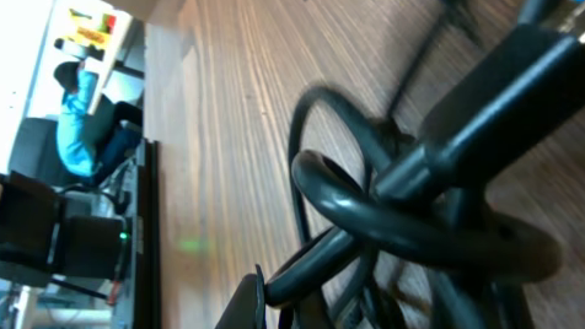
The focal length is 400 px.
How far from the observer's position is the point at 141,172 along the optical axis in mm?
460

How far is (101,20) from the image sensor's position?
2.031 m

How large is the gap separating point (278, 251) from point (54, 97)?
2720mm

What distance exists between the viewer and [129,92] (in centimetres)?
229.5

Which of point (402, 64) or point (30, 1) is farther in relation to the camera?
point (30, 1)

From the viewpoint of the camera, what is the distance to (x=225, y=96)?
0.359 m

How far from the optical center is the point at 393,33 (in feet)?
0.656

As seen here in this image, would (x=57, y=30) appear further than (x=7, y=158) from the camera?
No

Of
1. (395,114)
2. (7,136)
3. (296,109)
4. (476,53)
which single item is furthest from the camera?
(7,136)

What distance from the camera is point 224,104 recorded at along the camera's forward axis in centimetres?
35.8

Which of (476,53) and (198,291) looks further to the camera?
(198,291)

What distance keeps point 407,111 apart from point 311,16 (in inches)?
4.81

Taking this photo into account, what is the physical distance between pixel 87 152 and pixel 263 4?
2.184m

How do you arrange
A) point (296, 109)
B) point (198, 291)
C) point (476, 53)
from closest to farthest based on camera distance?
point (476, 53)
point (296, 109)
point (198, 291)

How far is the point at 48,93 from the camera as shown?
2.425 m

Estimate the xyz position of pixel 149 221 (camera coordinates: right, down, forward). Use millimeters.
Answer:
(-155, 62, 427)

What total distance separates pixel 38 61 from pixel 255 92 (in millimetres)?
2562

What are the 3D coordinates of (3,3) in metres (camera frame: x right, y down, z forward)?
(-1.625, -0.907, 2.119)

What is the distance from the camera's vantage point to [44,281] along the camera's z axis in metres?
0.349

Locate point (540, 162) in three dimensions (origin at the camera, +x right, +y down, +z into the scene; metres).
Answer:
(0.081, -0.001, 0.132)

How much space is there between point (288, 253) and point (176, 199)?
20.9 cm

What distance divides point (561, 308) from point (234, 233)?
0.209 m

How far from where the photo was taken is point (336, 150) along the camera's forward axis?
0.217 meters
